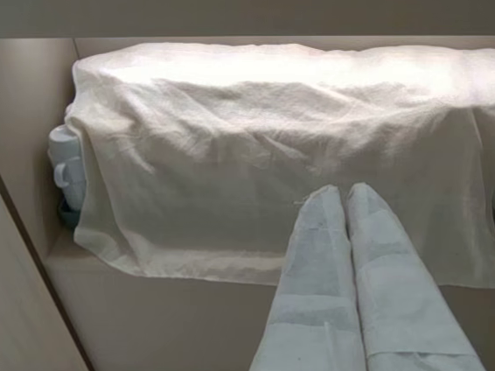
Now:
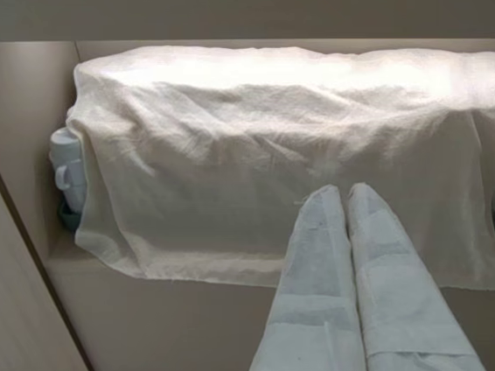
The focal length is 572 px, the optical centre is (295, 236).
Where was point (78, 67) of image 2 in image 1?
[76, 64]
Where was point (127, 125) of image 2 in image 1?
[126, 122]
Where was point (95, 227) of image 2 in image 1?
[94, 224]
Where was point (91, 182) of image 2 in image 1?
[90, 180]
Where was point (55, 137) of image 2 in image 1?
[54, 135]
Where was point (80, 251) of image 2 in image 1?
[80, 249]
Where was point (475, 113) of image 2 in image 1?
[476, 110]
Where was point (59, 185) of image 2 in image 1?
[57, 182]
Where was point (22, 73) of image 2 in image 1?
[20, 70]
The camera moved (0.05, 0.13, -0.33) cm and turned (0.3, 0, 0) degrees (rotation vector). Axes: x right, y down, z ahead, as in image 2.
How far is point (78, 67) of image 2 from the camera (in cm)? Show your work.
Same point in image 1: (76, 64)
Lens distortion: small
Corrected for the turn = (76, 64) rotated by (-0.3, 0, 0) degrees = (76, 67)
Disparity in x = 76 - 78 = -2 px, too small to triangulate
Depth ≈ 98.3 cm
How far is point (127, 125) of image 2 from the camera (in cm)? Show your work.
Same point in image 1: (126, 122)
Lens distortion: small
Corrected for the turn = (126, 122) rotated by (-0.3, 0, 0) degrees = (126, 125)
Disparity in x = 126 - 127 = -1 px, too small to triangulate
Depth ≈ 91.7 cm
